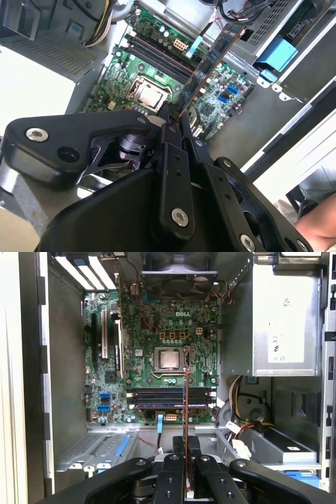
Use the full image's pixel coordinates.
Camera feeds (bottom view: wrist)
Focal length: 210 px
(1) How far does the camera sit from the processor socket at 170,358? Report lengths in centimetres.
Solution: About 38.0cm from the camera.
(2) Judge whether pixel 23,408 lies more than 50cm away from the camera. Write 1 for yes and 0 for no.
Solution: 0
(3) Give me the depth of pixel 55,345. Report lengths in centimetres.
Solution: It's about 29.0cm away.
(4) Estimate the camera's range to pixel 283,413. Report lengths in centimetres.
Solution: It's roughly 34.8cm from the lens.
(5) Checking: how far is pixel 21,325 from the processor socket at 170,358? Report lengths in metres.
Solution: They're about 0.228m apart.
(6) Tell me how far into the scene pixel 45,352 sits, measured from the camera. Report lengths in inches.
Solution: 9.2in or so.
